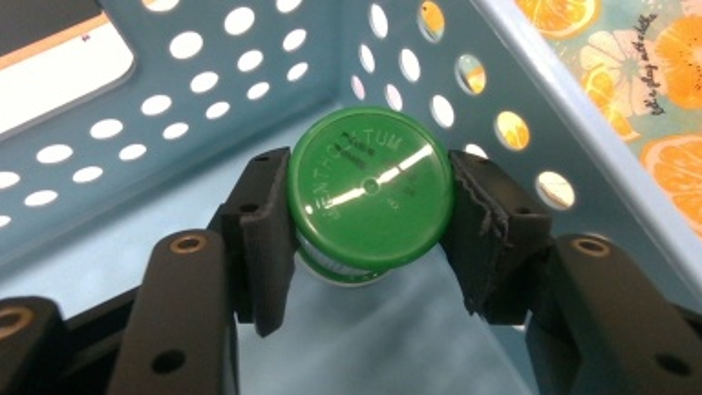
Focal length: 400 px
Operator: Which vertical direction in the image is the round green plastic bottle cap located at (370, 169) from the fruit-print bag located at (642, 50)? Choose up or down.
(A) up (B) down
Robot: B
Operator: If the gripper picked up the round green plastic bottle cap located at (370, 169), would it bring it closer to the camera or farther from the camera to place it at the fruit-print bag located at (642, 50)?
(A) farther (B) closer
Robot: A
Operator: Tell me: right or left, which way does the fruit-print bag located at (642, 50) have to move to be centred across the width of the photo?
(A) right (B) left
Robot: B
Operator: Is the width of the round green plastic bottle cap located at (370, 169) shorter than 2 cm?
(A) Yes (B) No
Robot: B
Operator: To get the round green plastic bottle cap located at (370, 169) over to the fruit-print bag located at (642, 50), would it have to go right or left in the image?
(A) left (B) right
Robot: B
